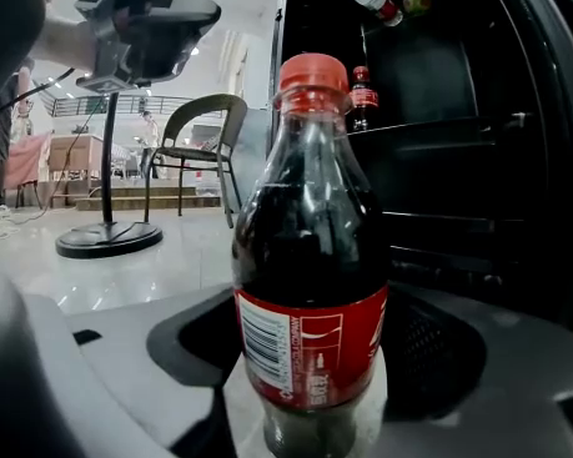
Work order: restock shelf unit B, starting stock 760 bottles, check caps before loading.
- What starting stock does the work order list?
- The work order lists a starting stock of 760 bottles.
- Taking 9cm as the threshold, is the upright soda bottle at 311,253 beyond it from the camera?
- No
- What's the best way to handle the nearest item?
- Keep it upright and don't shake it.
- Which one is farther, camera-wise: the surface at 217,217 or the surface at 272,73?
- The surface at 217,217
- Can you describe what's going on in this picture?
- A bottle of dark soda with a red cap and red label stands close to the camera, between the gray and black parts of the gripper. To the right is a black shelf unit with another red-capped bottle on it. Behind, on the left, are a chair and a round-based stand on a shiny floor in a bright room.
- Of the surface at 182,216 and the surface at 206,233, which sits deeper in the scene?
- The surface at 182,216
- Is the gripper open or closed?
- It looks closed around the bottle, though the points of contact aren't fully visible.
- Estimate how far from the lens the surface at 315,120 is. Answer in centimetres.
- 6.1cm
